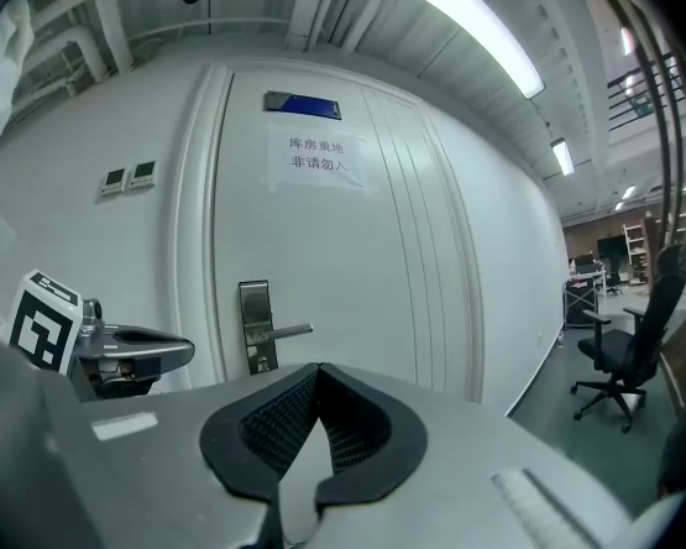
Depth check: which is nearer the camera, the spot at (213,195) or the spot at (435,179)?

Between the spot at (213,195) and the spot at (435,179), the one more in the foreground is the spot at (213,195).

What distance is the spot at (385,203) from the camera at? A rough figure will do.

From the look of it, the spot at (385,203) is 590 mm from the camera.

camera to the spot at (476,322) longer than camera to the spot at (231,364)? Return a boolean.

true

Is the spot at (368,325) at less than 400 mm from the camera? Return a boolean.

false

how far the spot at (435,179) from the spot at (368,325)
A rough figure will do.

The 3D distance between the spot at (435,179) and the spot at (368,325) comes to 666 mm.

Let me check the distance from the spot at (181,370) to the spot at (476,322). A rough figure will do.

In the real scene, the spot at (181,370) and the spot at (476,322) are separated by 1010 mm, point to point.

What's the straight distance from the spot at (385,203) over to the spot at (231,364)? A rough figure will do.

The vector from the spot at (385,203) to the spot at (231,364) has a length of 635 mm.

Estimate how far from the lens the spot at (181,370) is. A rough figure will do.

The depth at the spot at (181,370) is 303 mm.

